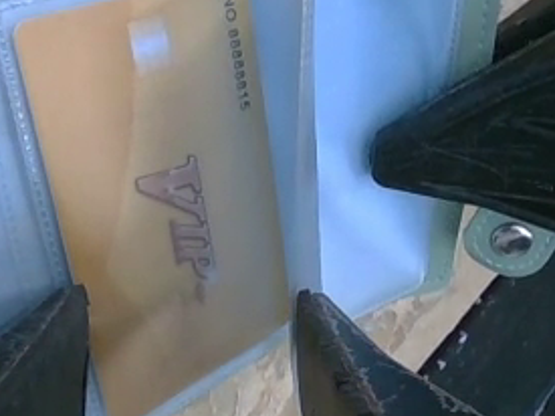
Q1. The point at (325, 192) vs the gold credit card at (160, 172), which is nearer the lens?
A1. gold credit card at (160, 172)

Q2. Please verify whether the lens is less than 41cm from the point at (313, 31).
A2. Yes

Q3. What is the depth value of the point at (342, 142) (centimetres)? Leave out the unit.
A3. 18.6

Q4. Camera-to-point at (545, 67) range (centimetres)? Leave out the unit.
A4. 16.0

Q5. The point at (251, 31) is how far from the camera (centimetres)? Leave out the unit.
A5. 17.3

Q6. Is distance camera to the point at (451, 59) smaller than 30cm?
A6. Yes

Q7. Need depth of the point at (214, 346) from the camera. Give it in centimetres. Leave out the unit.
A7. 18.3

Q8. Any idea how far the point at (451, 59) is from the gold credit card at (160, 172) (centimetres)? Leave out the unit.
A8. 7.3

